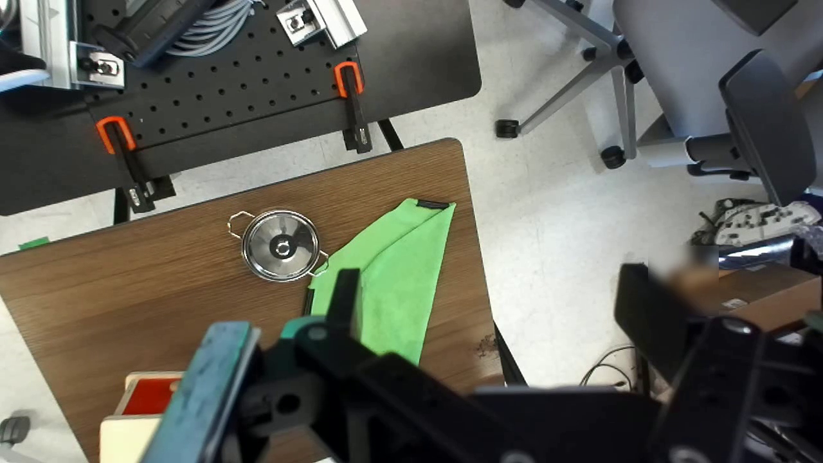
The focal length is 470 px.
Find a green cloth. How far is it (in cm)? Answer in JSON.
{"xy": [395, 249], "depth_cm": 69.0}
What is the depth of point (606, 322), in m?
1.639
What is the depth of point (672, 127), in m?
0.923
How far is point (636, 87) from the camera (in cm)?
141.0
